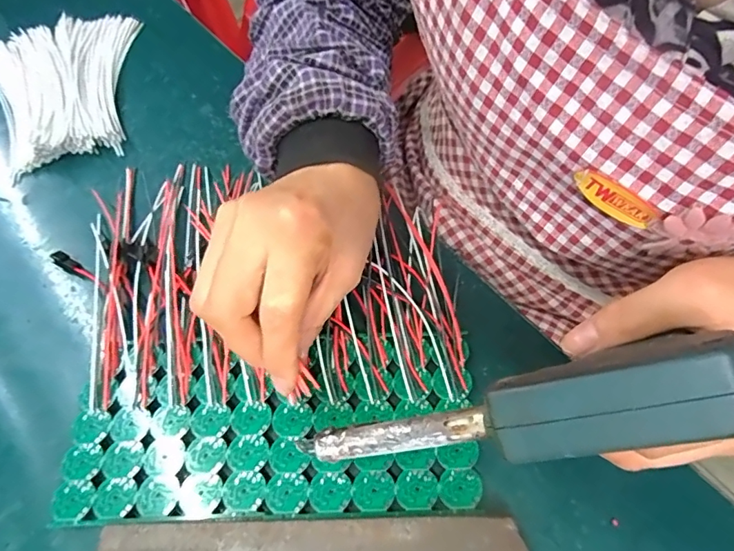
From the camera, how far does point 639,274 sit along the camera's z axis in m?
0.264

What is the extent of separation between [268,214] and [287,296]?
0.038 m

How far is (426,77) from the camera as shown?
457 mm

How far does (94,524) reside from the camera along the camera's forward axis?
24.9cm

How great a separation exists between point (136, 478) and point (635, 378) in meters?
0.244

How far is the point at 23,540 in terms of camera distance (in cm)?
25.5

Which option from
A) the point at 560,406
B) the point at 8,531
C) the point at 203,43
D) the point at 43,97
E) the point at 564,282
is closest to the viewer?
the point at 560,406

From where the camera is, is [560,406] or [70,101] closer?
[560,406]

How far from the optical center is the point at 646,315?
194 millimetres

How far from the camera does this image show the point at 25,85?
0.395 meters

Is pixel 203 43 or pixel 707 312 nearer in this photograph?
pixel 707 312

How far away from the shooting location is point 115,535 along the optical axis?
238 mm

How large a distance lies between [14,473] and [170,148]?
231mm

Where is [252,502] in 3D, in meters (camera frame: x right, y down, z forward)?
(-0.057, 0.115, 0.245)

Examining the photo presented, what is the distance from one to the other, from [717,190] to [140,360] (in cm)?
30.3

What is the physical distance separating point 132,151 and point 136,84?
75 millimetres

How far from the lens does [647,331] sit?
19.5cm

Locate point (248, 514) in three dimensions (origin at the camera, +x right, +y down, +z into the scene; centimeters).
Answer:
(-5.8, 11.9, 24.2)

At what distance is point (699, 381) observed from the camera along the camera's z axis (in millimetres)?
135

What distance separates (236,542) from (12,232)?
0.894 feet

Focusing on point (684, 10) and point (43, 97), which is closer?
point (684, 10)

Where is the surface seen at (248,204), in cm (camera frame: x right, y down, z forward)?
(-5.3, -3.3, 22.6)

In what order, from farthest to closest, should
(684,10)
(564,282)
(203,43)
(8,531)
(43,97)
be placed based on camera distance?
1. (203,43)
2. (43,97)
3. (564,282)
4. (8,531)
5. (684,10)
